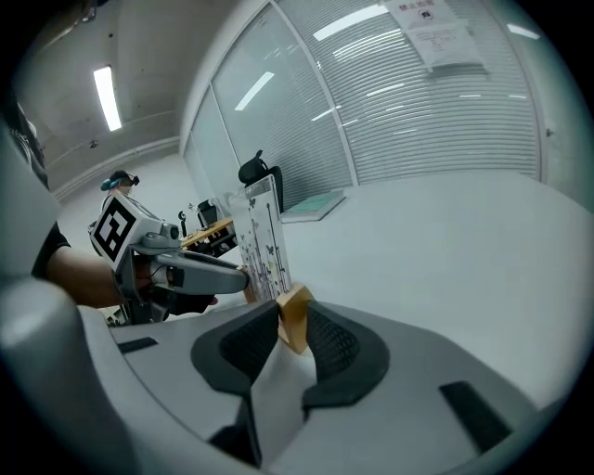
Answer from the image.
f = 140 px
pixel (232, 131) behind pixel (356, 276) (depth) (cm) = 102.9
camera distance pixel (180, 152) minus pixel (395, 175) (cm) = 191.1
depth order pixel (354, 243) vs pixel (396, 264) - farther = pixel (354, 243)
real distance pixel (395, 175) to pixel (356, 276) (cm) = 70.9
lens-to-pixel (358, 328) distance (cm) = 6.3
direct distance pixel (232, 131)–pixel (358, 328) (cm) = 175.7
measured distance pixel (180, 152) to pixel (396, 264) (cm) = 425.1
